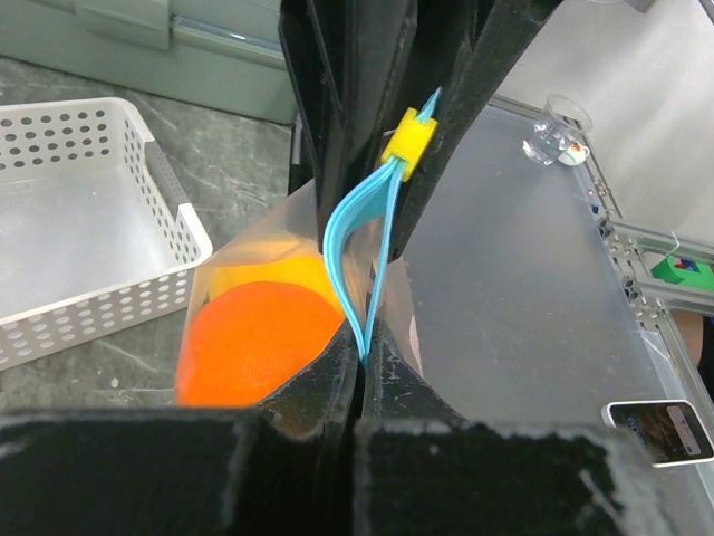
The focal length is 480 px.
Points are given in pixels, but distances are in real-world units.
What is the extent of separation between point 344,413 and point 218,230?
1.569 feet

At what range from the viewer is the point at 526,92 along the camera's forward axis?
980 mm

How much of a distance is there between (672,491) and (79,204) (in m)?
0.706

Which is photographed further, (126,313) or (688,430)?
(688,430)

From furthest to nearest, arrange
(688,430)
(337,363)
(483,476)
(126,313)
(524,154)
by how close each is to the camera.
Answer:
(524,154) > (688,430) > (126,313) > (337,363) > (483,476)

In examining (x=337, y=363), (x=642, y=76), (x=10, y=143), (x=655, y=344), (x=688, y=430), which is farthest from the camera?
(x=642, y=76)

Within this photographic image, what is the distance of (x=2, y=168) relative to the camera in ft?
1.535

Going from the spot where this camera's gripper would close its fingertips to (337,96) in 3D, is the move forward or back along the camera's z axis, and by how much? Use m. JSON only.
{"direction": "back", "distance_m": 0.022}

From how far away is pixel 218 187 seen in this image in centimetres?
56.6

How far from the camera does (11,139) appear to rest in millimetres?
451

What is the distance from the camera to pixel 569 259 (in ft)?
2.287

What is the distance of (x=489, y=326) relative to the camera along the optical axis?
571mm

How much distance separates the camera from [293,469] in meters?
0.045

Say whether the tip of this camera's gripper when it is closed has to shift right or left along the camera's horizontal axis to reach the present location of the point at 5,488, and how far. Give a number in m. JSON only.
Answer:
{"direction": "left", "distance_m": 0.027}

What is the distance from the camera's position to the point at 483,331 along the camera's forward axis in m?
0.566

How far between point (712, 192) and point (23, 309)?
1820 millimetres

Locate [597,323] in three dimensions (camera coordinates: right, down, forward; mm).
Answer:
(331, 76, 639)

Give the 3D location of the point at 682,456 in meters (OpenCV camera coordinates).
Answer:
(0.384, 0.222, 0.537)

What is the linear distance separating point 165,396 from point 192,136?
32.5cm

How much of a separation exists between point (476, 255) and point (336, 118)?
536mm

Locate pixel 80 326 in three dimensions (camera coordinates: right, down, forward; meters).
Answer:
(-0.218, 0.046, 0.394)

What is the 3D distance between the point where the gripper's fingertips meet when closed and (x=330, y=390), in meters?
0.061

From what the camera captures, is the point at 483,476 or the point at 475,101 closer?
the point at 483,476

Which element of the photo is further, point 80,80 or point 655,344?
point 655,344

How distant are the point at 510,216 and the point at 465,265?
0.487ft

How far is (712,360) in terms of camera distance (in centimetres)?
91.6

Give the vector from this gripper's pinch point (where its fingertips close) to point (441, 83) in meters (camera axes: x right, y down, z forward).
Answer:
(0.017, -0.066, -0.028)
